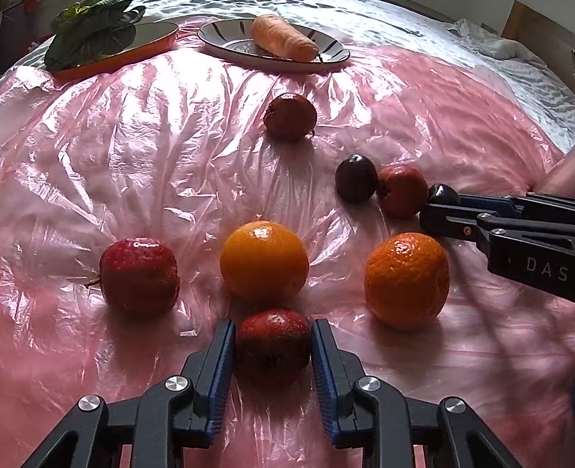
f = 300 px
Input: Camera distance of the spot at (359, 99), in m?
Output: 0.238 m
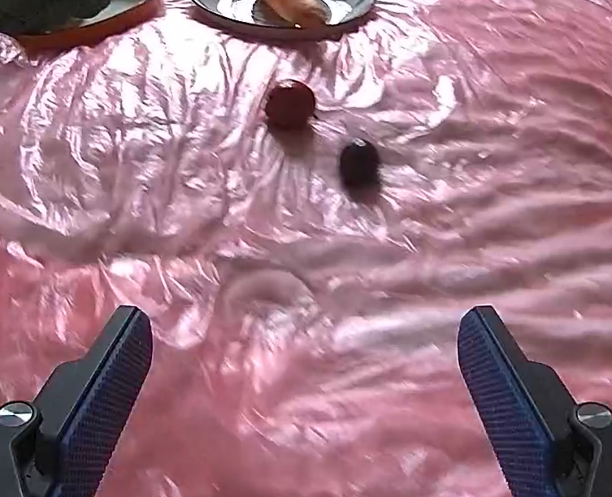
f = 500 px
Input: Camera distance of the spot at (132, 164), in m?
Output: 0.286 m
